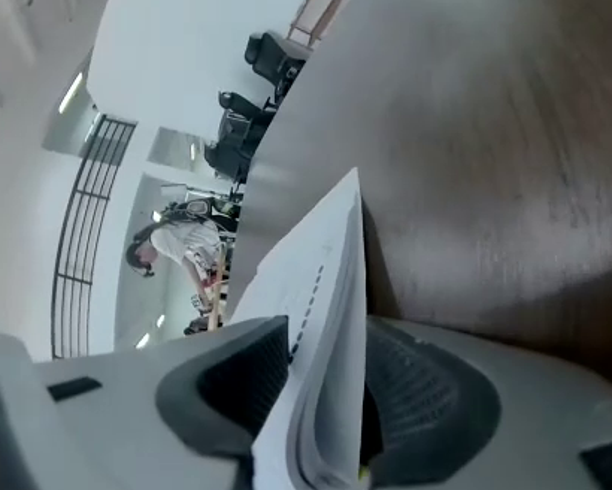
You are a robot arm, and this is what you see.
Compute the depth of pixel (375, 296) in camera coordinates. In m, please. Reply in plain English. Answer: Measured from the camera, pixel (375, 296) is 0.121m away.
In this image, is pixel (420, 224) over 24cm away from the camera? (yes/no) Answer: No
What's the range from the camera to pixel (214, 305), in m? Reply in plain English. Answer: Seen from the camera, pixel (214, 305) lies at a depth of 1.654m.
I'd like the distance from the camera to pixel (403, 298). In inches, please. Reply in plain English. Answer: In camera coordinates, pixel (403, 298) has a depth of 4.0in.
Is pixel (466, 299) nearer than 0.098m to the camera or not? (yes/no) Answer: Yes
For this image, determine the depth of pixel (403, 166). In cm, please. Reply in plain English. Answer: Relative to the camera, pixel (403, 166) sits at a depth of 11.0cm.
